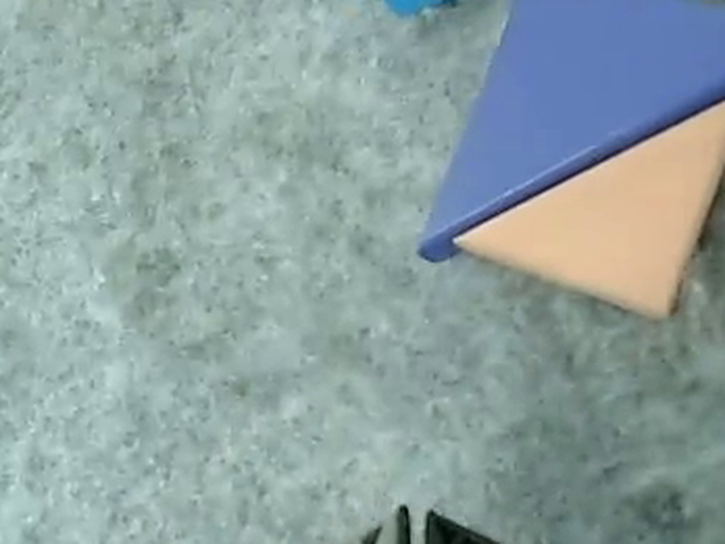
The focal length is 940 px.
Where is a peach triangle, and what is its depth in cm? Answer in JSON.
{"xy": [615, 217], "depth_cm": 13.6}
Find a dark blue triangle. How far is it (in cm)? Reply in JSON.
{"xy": [605, 94], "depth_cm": 13.7}
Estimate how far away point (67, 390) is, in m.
0.184
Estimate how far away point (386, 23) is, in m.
0.164
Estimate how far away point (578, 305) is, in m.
0.145
